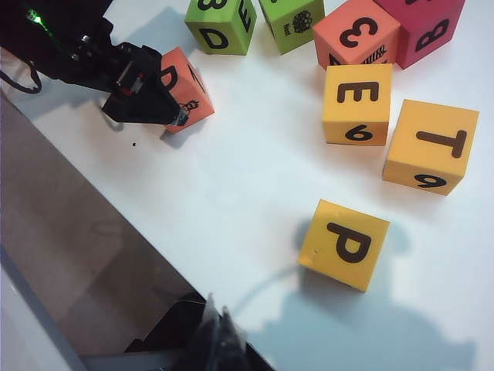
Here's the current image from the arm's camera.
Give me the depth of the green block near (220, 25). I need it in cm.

34

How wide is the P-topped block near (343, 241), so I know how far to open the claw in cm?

5

